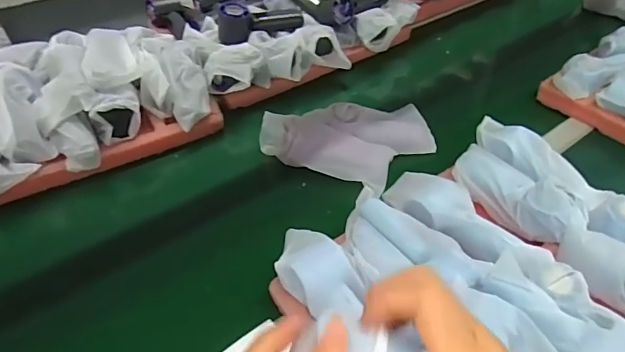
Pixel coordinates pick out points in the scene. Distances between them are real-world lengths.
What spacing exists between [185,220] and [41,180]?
0.732 feet

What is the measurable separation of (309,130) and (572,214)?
14.13 inches

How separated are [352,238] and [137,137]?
38.2cm

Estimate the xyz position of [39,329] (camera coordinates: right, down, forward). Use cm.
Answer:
(-29.8, 16.8, 53.3)

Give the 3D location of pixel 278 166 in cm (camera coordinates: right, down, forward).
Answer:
(-5.0, -1.3, 69.4)

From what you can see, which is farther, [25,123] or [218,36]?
[218,36]

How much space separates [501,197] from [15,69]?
70.8cm

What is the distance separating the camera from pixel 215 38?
859 millimetres

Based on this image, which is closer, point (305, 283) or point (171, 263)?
point (305, 283)

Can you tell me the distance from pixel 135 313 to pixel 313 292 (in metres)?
0.231

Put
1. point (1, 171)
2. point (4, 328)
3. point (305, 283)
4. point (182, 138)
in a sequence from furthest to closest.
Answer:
point (182, 138) → point (1, 171) → point (4, 328) → point (305, 283)

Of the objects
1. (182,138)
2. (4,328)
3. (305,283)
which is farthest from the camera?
(182,138)

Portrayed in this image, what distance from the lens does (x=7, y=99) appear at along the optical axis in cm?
67.0

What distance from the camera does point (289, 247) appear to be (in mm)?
499

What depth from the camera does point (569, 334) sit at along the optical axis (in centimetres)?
40.3

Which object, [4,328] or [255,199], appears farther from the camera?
[255,199]

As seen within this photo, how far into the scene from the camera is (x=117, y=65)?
729mm

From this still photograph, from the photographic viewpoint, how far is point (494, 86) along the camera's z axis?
1.302 m

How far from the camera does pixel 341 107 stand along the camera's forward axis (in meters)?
0.711

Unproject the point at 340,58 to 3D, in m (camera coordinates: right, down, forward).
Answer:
(0.052, -0.215, 0.852)

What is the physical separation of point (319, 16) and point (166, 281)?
0.563 m

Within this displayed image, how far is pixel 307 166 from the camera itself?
662mm

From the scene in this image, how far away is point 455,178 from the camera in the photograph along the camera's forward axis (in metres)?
0.611
